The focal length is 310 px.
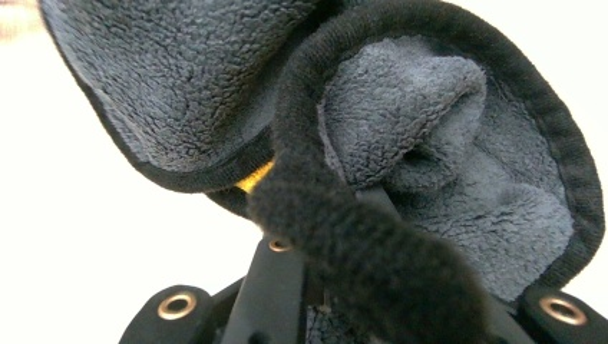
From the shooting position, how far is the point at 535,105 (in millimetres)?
100

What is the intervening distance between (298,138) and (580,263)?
9.6 centimetres

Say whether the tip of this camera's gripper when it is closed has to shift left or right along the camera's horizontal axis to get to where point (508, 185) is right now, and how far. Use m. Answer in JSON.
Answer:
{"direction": "right", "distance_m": 0.060}

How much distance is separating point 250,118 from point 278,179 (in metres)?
0.030

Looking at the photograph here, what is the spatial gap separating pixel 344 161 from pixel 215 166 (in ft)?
0.138

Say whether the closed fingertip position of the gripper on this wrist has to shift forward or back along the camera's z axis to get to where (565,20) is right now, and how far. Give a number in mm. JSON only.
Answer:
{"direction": "forward", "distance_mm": 86}

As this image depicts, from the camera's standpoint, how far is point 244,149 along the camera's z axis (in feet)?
0.331

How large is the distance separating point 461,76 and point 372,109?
0.027 meters

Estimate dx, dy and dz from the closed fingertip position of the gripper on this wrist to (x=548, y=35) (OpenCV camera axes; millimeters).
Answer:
(144, -92, 81)

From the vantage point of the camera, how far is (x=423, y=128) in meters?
0.093

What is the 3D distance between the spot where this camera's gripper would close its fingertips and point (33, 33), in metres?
0.300

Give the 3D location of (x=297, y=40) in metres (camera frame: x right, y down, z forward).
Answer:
(-0.002, -0.039, 0.092)

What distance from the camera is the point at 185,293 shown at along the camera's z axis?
66 millimetres

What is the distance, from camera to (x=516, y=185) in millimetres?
104

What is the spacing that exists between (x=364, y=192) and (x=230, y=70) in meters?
0.053

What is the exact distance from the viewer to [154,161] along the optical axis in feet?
0.337

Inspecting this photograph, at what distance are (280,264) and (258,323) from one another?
0.65 inches

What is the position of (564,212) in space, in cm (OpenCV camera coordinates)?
(8.3, 1.3, 9.9)

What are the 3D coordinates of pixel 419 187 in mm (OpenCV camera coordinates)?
(38, 5, 101)

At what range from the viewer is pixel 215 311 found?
6.4 cm

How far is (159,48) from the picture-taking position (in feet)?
0.283

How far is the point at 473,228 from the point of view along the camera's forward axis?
105mm
